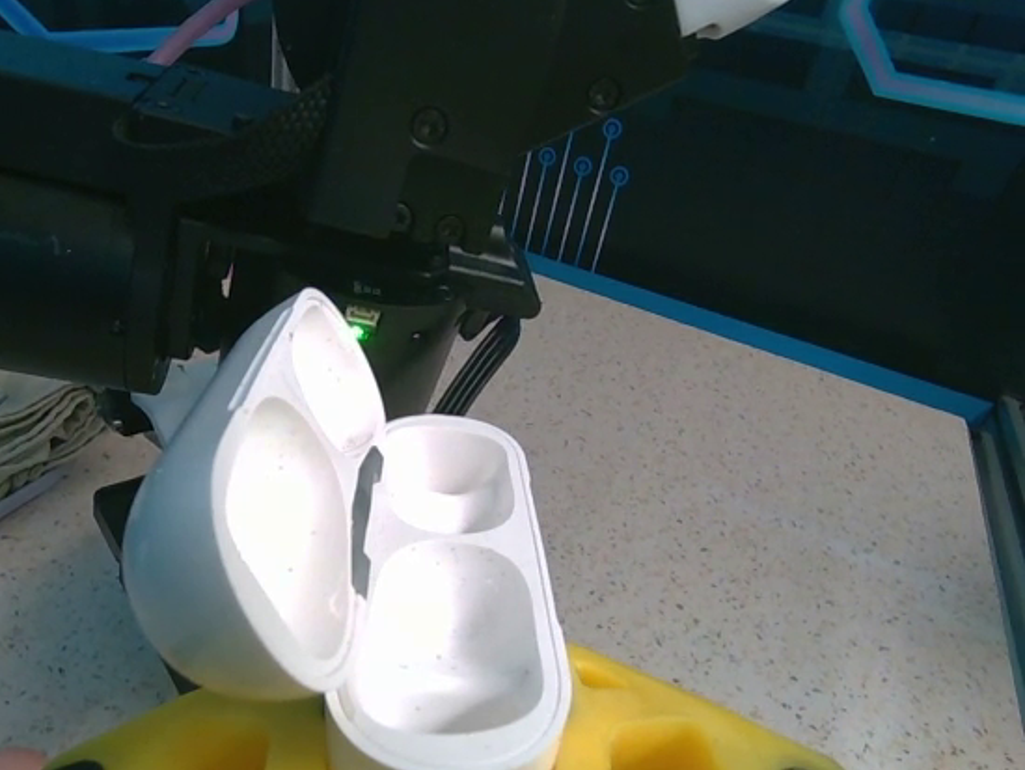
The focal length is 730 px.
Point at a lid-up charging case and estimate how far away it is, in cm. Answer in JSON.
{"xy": [319, 545], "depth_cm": 6.3}
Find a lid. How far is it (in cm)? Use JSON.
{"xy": [239, 530], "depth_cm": 5.1}
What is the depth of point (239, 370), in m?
0.067
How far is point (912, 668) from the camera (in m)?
0.343
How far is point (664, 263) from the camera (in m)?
0.694
